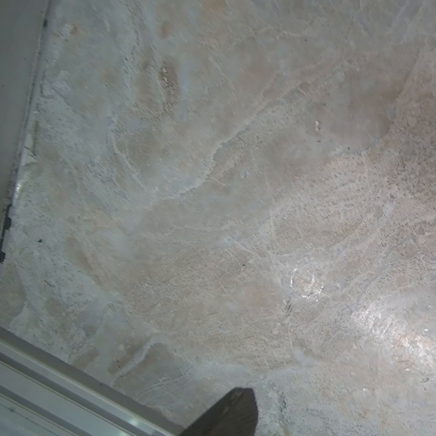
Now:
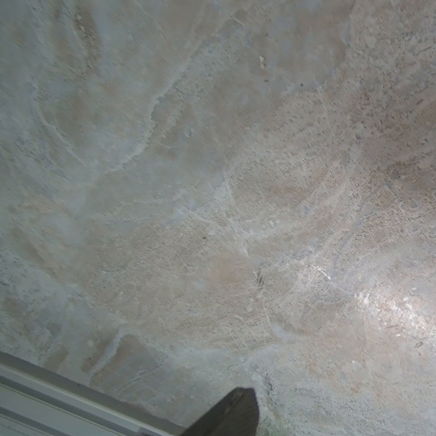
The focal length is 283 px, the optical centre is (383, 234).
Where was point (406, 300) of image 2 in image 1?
[418, 340]
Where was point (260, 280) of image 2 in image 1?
[288, 308]
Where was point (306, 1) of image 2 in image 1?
[362, 82]
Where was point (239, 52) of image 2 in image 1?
[299, 115]
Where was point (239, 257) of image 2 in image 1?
[272, 285]
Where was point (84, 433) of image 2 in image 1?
[100, 431]
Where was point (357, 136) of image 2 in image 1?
[391, 195]
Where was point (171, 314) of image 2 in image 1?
[202, 329]
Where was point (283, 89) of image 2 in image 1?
[332, 150]
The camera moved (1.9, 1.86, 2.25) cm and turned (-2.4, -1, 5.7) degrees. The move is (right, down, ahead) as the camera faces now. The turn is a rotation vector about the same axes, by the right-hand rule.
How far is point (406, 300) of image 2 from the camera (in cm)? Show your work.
In image 1: (418, 340)
Lens distortion: small, but non-square pixels can throw off triangulation
Estimated depth: about 17.2 cm
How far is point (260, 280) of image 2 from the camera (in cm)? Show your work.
In image 1: (288, 308)
Lens distortion: small, but non-square pixels can throw off triangulation
Estimated depth: about 17.5 cm
